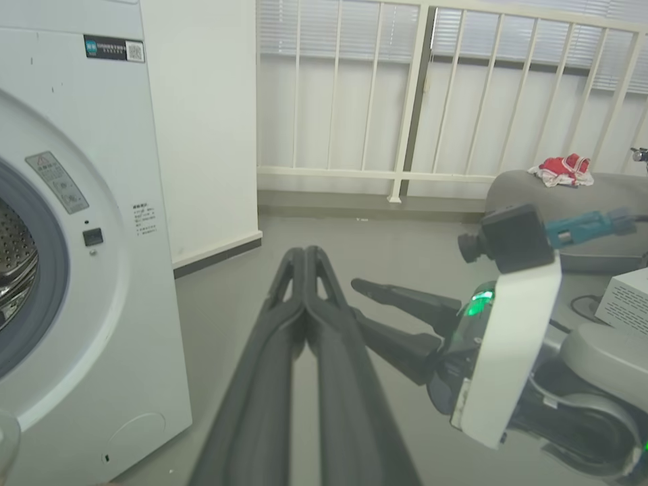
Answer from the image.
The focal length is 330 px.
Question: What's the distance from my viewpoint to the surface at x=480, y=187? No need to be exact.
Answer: 2065 millimetres

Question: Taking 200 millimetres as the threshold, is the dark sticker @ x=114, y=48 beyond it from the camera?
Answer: yep

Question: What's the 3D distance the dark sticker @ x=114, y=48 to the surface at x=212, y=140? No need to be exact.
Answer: 825 millimetres

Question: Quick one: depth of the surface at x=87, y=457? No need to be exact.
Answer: 530 millimetres

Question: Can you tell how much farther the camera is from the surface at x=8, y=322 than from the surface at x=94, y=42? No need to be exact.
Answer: 57 millimetres

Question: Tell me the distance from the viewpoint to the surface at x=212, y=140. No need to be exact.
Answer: 1175 millimetres

